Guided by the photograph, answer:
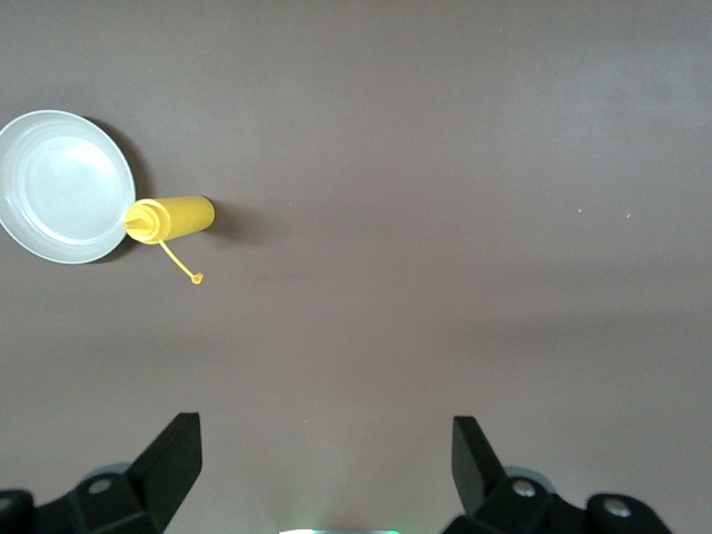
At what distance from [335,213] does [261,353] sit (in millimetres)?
231

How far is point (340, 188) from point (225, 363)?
1.006 feet

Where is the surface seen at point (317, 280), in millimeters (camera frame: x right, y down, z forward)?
(-57, 17, 600)

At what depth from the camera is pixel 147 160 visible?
574 millimetres

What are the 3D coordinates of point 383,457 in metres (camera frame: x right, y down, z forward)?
(0.037, 0.289, 0.657)

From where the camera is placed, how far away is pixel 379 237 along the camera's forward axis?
58.4 centimetres

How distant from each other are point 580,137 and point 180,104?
20.37 inches

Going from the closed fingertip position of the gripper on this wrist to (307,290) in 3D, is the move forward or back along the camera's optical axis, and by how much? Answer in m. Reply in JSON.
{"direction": "forward", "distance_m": 0.440}

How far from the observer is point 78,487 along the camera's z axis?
0.343ft

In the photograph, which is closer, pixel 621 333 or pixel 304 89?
pixel 304 89

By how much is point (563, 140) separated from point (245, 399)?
57.2 centimetres

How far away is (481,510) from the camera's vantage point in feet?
0.322

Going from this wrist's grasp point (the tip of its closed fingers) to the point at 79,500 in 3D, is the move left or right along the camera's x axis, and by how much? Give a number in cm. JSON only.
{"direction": "left", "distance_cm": 5.5}

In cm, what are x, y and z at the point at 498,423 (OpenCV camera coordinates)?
(20.8, 23.0, 63.7)

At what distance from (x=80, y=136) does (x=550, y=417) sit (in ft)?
2.503

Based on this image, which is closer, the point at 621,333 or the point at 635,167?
the point at 635,167

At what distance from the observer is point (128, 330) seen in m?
0.628

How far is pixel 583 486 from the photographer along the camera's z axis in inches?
25.78

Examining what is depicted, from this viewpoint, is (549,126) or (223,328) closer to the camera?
(549,126)

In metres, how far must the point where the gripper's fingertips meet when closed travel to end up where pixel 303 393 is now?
0.496

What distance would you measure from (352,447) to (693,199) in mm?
585

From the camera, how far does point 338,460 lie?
2.167 feet

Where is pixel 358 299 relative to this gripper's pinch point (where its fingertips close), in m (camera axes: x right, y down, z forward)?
(0.011, -0.017, 0.440)

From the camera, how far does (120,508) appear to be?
9.8 cm

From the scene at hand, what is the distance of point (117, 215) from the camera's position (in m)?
0.584
